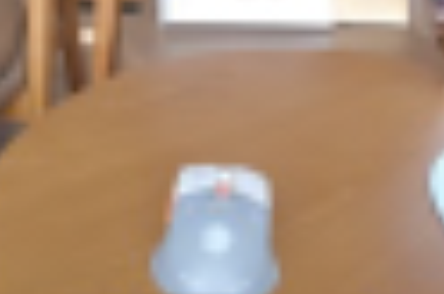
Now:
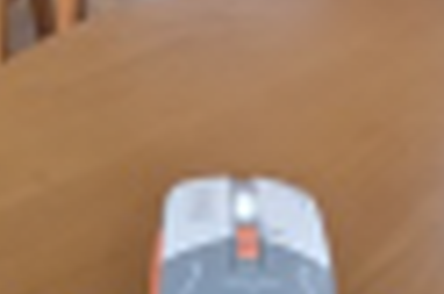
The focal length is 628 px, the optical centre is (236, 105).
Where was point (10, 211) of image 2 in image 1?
[82, 182]
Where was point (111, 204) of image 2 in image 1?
[144, 181]
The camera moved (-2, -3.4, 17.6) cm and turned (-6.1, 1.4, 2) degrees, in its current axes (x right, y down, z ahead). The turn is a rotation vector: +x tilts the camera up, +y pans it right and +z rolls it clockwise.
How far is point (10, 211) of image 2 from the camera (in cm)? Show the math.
Same point in image 1: (82, 182)
Lens distortion: too large to triangulate
Estimated depth ≈ 26.0 cm
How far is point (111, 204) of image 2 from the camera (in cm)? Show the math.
Same point in image 1: (144, 181)
Lens distortion: small
Without the rotation = (144, 181) rotated by (6.1, -1.4, -2) degrees = (131, 117)
Parallax in y = 117 - 204 = -87 px
Pixels from centre = 117 - 105 = 12 px
Depth = (focal length × move down - pixels from centre × move ahead) / parallax = (628 × (-3.4) - 12 × 17.6) / (-87) = (-2135.2 - 211.2) / (-87) = -2346.4 / (-87) = 27.0 cm
